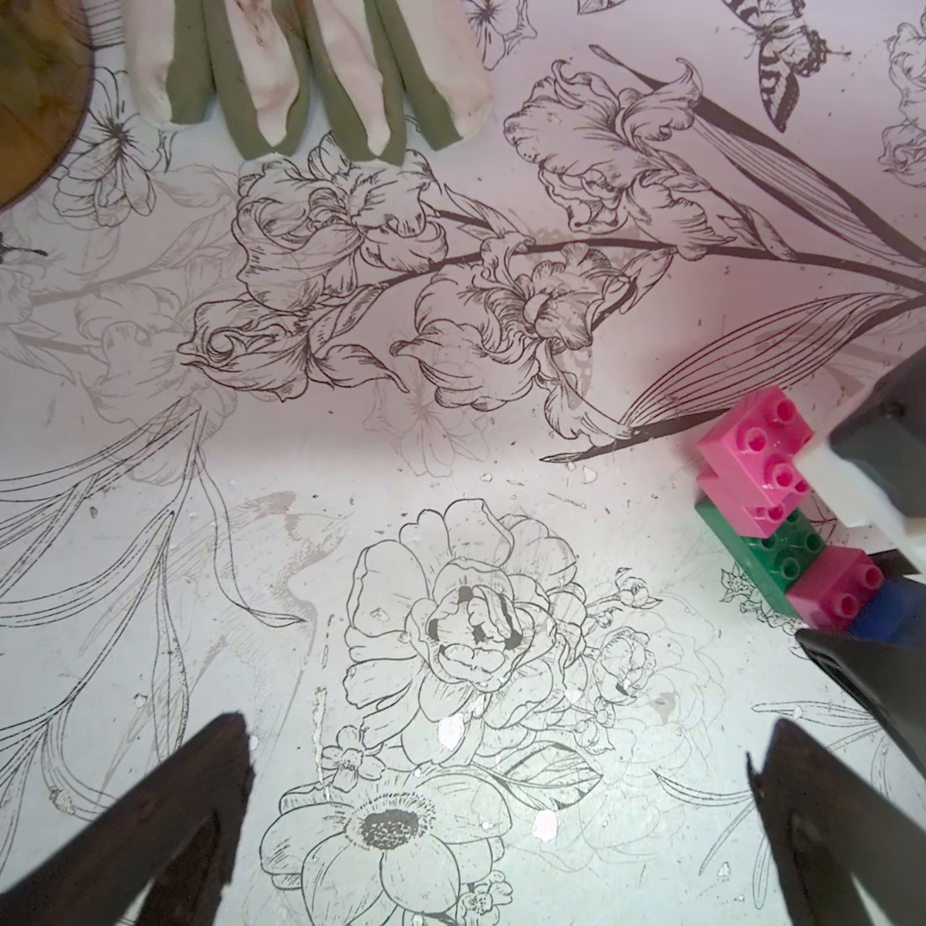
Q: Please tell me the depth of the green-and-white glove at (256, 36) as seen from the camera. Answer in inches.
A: Around 8.6 in
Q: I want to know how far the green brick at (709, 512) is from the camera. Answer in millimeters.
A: Around 240 mm
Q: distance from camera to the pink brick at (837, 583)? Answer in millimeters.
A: Around 211 mm
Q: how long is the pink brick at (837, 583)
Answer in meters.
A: Around 0.035 m
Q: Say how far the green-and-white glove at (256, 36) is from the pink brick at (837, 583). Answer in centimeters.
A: Around 32.1 cm
